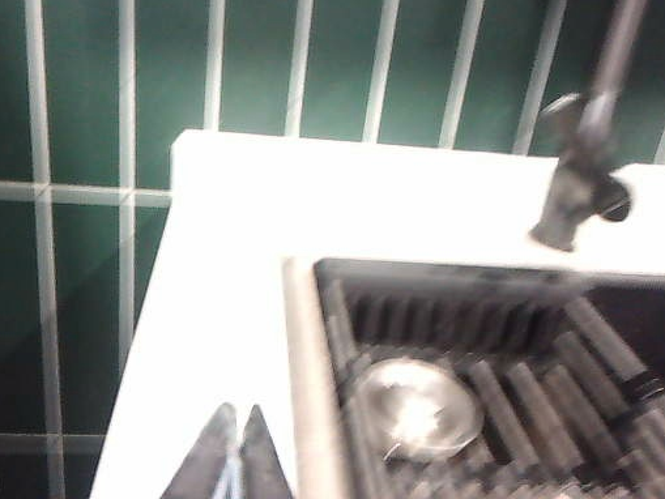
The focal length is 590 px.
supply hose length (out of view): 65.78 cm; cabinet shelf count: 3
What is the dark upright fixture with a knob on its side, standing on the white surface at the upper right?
A faucet

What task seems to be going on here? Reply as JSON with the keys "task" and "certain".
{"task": "a gripper working at a kitchen sink, exact job unclear", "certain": false}

Which way to the shiny round drain at [417, 405] from the tool tip, left or right?
right

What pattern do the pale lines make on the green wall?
They form a grid of tall, narrow upright rectangles, like tiles.

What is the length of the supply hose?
The supply hose is 65.78 cm long.

